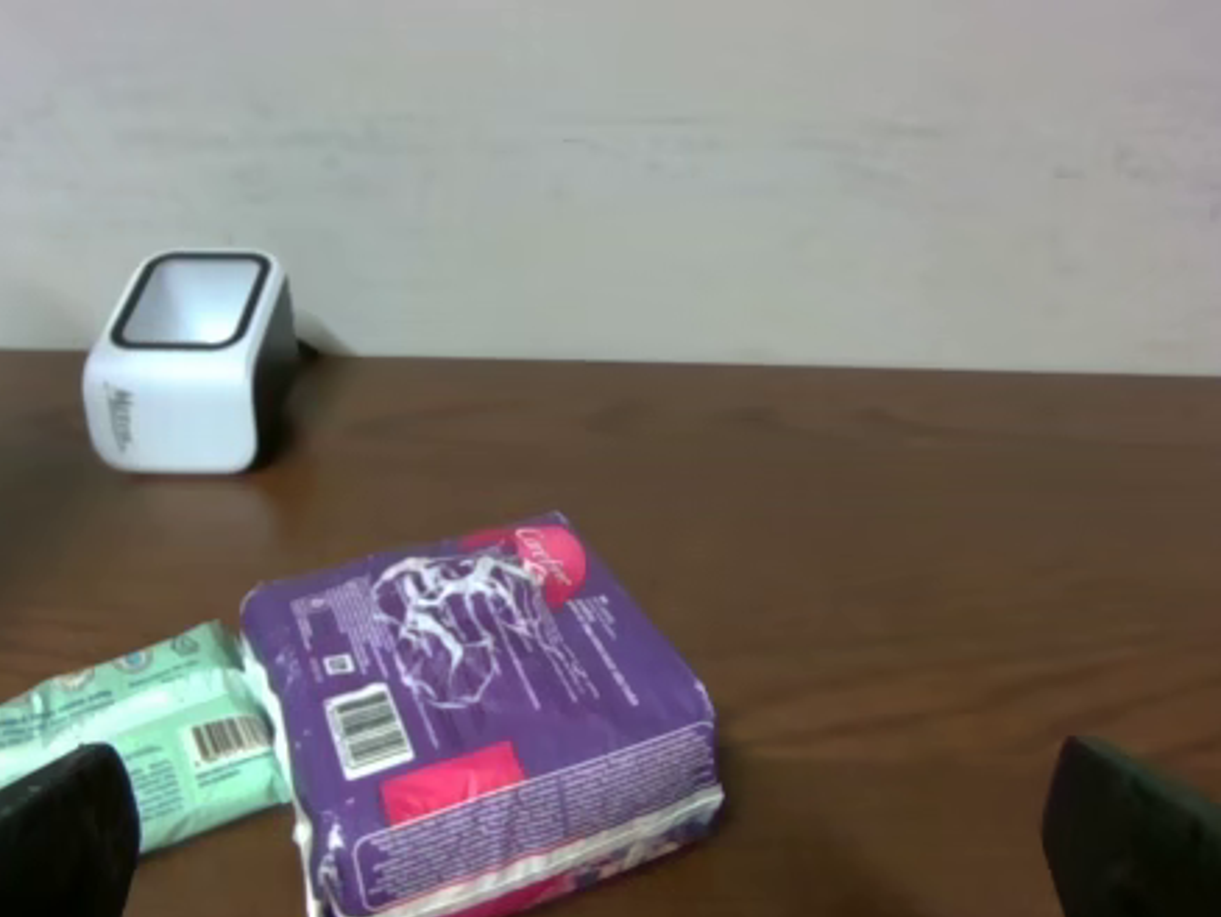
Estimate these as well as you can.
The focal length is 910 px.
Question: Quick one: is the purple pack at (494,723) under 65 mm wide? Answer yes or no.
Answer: No

